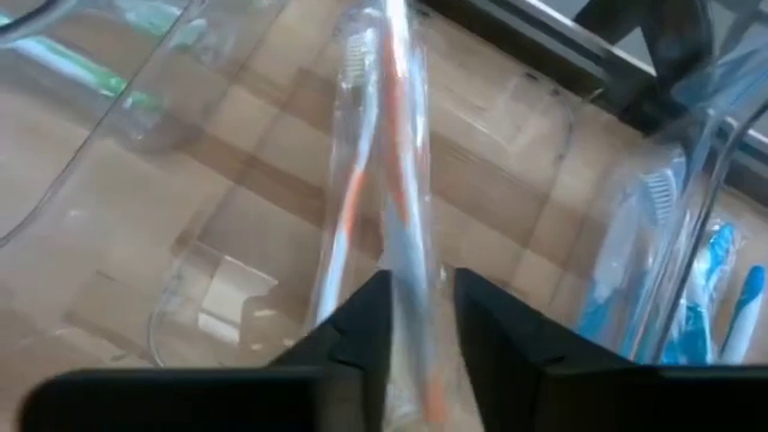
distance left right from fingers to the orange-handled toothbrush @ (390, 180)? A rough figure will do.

Just about 1 cm left.

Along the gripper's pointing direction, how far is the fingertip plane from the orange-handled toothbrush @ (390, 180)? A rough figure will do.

Roughly 9 cm.

